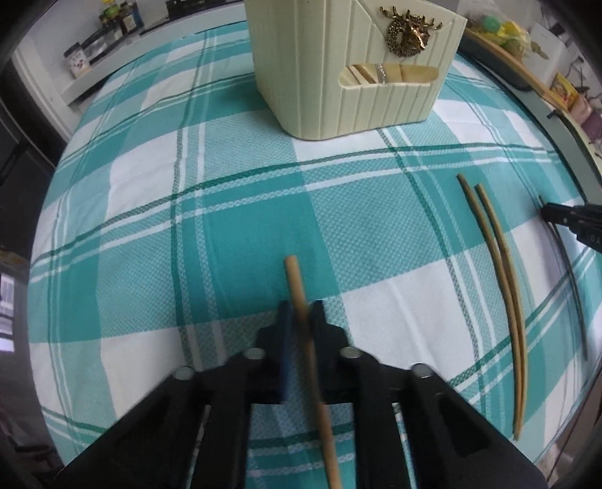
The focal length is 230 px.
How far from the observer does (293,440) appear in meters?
0.095

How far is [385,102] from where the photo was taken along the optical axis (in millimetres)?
144

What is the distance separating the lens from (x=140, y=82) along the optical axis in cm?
24.1

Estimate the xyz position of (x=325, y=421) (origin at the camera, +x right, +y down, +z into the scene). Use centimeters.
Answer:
(1.4, 9.2, 9.9)

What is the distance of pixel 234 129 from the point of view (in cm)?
17.2

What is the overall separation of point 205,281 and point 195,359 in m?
0.046

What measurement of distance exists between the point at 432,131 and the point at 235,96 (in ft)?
0.646

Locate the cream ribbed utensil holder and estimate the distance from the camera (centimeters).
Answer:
(339, 75), 11.2 centimeters

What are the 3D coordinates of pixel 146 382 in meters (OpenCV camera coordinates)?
(-0.095, 0.083, 0.104)

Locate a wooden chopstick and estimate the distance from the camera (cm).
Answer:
[297, 286], 12.6 cm

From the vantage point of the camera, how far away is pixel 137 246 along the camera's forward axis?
0.448ft

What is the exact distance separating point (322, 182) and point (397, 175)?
5.6cm

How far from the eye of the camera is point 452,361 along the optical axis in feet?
0.347

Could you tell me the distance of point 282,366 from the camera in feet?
0.247

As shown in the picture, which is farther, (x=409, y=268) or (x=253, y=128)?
(x=253, y=128)

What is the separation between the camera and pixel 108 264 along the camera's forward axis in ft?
0.433

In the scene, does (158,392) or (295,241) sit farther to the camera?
(295,241)

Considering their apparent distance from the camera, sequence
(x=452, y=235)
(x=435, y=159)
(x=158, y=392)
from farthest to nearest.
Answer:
(x=435, y=159) > (x=452, y=235) > (x=158, y=392)

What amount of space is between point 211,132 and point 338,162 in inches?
4.40
